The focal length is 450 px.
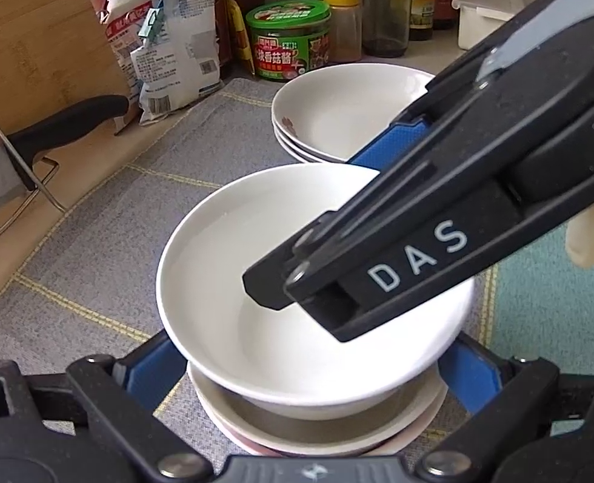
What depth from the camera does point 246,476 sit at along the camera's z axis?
5.6 cm

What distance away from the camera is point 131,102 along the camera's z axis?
44.8cm

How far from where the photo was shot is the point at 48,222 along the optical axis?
33.7 centimetres

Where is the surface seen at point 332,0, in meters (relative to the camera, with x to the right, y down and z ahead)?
(0.043, -0.303, 0.511)

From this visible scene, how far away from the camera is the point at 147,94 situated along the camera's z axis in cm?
43.9

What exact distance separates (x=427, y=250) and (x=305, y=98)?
350 mm

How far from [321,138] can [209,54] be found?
0.19 m

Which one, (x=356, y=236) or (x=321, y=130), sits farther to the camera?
(x=321, y=130)

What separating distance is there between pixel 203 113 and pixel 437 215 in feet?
1.38

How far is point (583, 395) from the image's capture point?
0.280 ft

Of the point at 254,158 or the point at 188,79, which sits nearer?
the point at 254,158

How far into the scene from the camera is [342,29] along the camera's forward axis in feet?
1.74

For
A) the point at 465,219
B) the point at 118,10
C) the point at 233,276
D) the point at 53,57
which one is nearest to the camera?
the point at 465,219

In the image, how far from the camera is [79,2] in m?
0.34

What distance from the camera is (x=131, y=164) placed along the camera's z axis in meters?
0.39

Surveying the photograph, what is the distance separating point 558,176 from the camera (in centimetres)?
6.0

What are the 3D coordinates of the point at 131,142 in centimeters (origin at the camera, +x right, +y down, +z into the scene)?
(-16.8, -9.9, 43.0)

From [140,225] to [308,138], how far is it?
15.3 cm

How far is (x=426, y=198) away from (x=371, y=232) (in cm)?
1.2

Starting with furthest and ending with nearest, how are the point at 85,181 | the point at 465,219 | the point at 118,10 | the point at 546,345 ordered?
the point at 118,10 → the point at 85,181 → the point at 546,345 → the point at 465,219

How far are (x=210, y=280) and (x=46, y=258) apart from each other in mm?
209

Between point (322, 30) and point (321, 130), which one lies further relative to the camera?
point (322, 30)

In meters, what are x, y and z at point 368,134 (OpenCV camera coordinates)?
(0.061, -0.092, 0.379)
